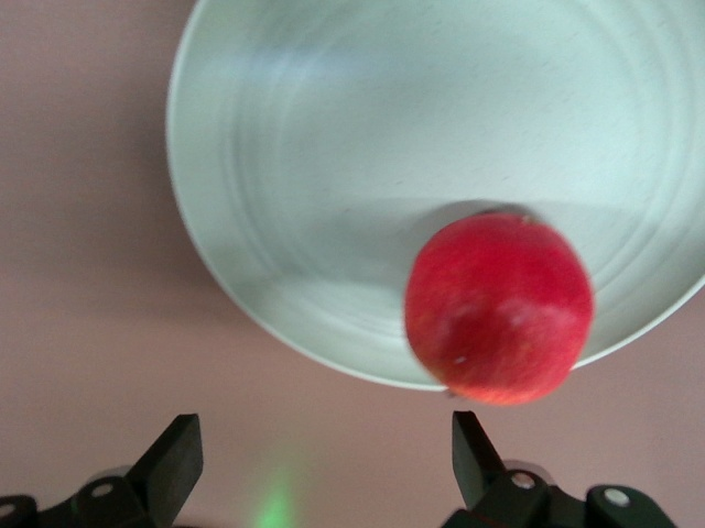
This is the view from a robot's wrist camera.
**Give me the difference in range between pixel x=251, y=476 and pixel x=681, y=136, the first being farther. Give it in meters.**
Close to 0.240 meters.

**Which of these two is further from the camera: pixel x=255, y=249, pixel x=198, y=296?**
pixel x=198, y=296

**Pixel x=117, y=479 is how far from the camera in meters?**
Roughly 0.109 meters.

